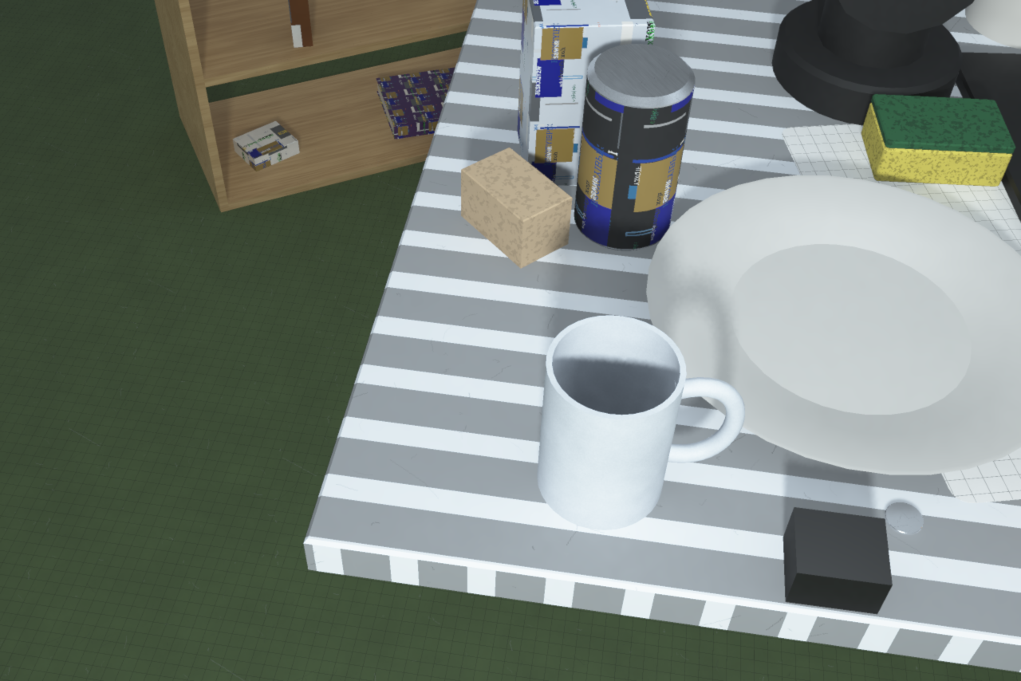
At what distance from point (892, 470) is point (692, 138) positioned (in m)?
0.33

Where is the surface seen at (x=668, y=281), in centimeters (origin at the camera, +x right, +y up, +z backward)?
(10.0, 3.7, -71.7)

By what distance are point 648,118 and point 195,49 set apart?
1.10m

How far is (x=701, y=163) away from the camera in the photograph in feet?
2.71

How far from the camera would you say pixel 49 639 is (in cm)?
129.5

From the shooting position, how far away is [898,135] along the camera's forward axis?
798mm

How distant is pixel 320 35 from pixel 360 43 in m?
0.07

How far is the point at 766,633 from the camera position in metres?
0.60

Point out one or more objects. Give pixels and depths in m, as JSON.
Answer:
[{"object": "mug", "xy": [618, 450], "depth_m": 0.557}, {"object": "sponge", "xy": [936, 140], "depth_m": 0.795}]

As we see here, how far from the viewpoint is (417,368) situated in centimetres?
68.2

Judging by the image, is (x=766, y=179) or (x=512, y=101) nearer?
(x=766, y=179)

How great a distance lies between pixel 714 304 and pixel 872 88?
248 mm

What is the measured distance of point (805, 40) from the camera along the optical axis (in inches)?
34.70

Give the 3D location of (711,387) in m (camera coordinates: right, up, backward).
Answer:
(0.101, -0.024, -0.572)

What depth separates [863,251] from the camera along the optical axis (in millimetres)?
761

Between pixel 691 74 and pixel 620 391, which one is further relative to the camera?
pixel 691 74

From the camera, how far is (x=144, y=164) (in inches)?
74.35

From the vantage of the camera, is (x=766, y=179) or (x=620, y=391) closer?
(x=620, y=391)
